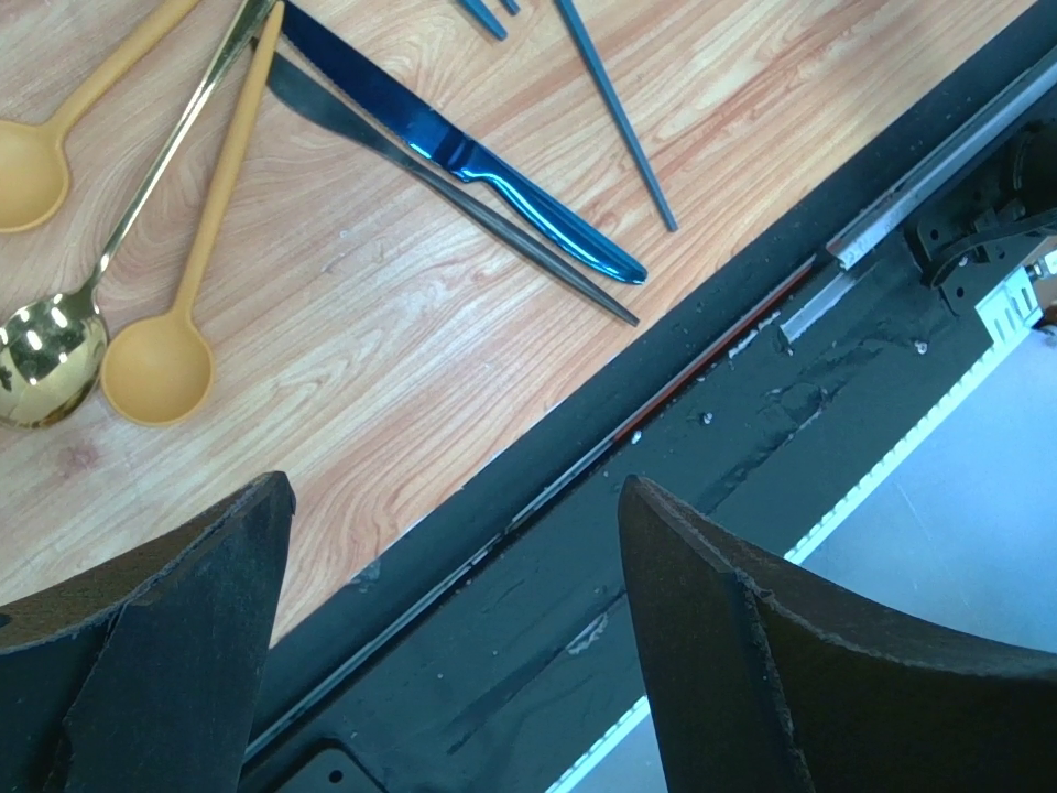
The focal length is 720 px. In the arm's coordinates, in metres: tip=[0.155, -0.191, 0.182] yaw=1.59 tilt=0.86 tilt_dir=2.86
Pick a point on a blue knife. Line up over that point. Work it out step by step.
Blue knife: at (472, 156)
Going straight down, the gripper lands at: (330, 420)
Error right in the image: about 0.063 m
Error up in the image: about 0.118 m
Image right, in the arm's axes = (cos(yaw), sin(yaw)) = (cos(1.59), sin(1.59)) = (-0.019, 1.000)
Image up, in the arm's axes = (-sin(yaw), cos(yaw)) = (-1.000, -0.019)
Move = error right * image right + error up * image up = 0.063 * (-0.019, 1.000) + 0.118 * (-1.000, -0.019) = (-0.119, 0.061) m
Target = tip + move = (0.155, -0.191) + (-0.119, 0.061) = (0.036, -0.130) m
Length of the move = sqrt((-0.119)^2 + 0.061^2) = 0.134 m
Lined up to begin with (within 0.02 m)? 0.134 >= 0.02, so no
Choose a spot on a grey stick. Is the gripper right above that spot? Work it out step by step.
Grey stick: at (620, 116)
Going straight down, the gripper lands at: (330, 420)
Error right in the image: about 0.139 m
Error up in the image: about 0.144 m
Image right, in the arm's axes = (cos(yaw), sin(yaw)) = (cos(1.59), sin(1.59)) = (-0.019, 1.000)
Image up, in the arm's axes = (-sin(yaw), cos(yaw)) = (-1.000, -0.019)
Move = error right * image right + error up * image up = 0.139 * (-0.019, 1.000) + 0.144 * (-1.000, -0.019) = (-0.147, 0.136) m
Target = tip + move = (0.155, -0.191) + (-0.147, 0.136) = (0.008, -0.055) m
Length of the move = sqrt((-0.147)^2 + 0.136^2) = 0.200 m
Lined up (within 0.02 m)? 0.200 >= 0.02, so no
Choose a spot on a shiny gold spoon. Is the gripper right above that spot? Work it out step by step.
Shiny gold spoon: at (42, 364)
Going straight down, the gripper lands at: (330, 420)
Error right in the image: about -0.107 m
Error up in the image: about 0.025 m
Image right, in the arm's axes = (cos(yaw), sin(yaw)) = (cos(1.59), sin(1.59)) = (-0.019, 1.000)
Image up, in the arm's axes = (-sin(yaw), cos(yaw)) = (-1.000, -0.019)
Move = error right * image right + error up * image up = -0.107 * (-0.019, 1.000) + 0.025 * (-1.000, -0.019) = (-0.023, -0.107) m
Target = tip + move = (0.155, -0.191) + (-0.023, -0.107) = (0.132, -0.298) m
Length of the move = sqrt((-0.023)^2 + (-0.107)^2) = 0.109 m
Lined up (within 0.02 m)? 0.109 >= 0.02, so no
